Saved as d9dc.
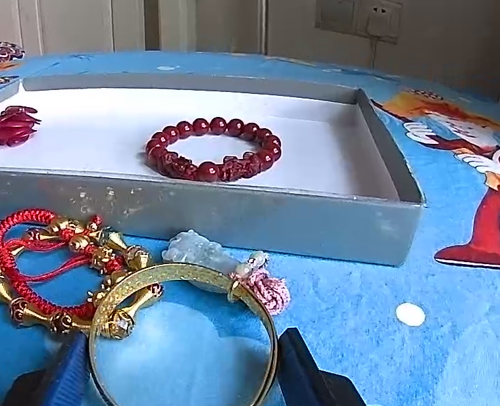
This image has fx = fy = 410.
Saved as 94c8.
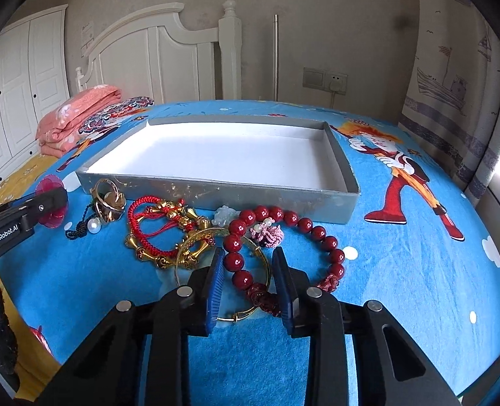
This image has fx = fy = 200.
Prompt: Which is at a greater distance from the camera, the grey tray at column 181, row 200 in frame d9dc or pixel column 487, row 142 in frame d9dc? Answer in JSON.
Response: {"estimate": "pixel column 487, row 142 in frame d9dc"}

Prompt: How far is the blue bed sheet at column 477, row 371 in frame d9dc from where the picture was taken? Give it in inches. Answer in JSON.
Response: {"estimate_in": 4.9}

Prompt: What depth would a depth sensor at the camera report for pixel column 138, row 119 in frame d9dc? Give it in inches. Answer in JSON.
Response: {"estimate_in": 11.5}

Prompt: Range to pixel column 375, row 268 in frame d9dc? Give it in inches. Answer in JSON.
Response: {"estimate_in": 6.8}

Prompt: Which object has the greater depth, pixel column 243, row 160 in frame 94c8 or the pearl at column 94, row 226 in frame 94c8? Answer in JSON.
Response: {"estimate": "pixel column 243, row 160 in frame 94c8"}

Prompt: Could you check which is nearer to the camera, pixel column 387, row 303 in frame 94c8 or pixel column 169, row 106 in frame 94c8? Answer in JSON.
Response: {"estimate": "pixel column 387, row 303 in frame 94c8"}

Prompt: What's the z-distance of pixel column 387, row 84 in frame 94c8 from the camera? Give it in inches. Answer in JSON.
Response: {"estimate_in": 21.6}

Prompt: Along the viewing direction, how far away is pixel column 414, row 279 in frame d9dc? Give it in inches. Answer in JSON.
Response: {"estimate_in": 6.6}

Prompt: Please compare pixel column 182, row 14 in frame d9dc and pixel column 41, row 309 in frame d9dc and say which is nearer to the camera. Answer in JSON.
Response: {"estimate": "pixel column 41, row 309 in frame d9dc"}

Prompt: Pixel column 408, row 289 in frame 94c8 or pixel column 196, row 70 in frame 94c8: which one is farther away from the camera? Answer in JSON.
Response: {"estimate": "pixel column 196, row 70 in frame 94c8"}

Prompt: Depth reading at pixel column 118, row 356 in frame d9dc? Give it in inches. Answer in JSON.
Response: {"estimate_in": 4.8}

